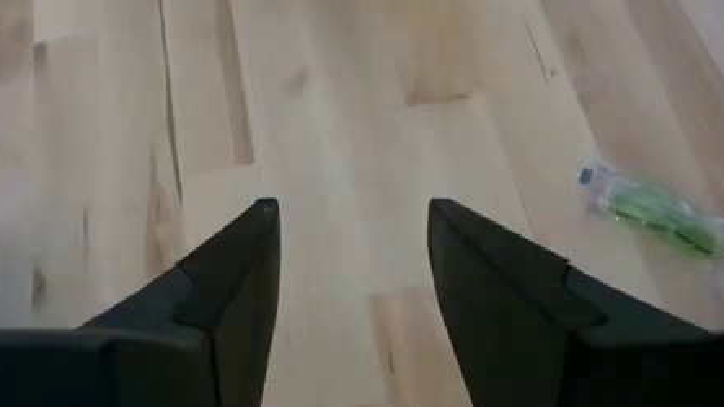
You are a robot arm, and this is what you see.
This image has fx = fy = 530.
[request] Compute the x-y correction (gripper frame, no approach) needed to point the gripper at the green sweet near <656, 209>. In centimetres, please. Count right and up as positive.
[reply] (15.8, -6.8)
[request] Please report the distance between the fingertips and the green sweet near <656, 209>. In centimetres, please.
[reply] 21.6
